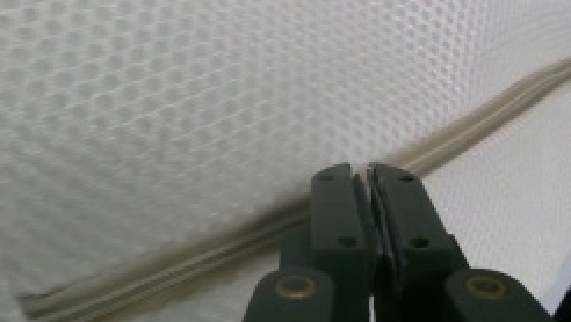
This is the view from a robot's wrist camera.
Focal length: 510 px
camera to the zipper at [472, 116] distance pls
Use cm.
20.4
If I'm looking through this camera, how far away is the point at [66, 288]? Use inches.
3.6
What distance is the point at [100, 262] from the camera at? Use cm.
9.6
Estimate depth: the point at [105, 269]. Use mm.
96
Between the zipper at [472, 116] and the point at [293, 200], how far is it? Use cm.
10.4
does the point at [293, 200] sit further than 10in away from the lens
nope
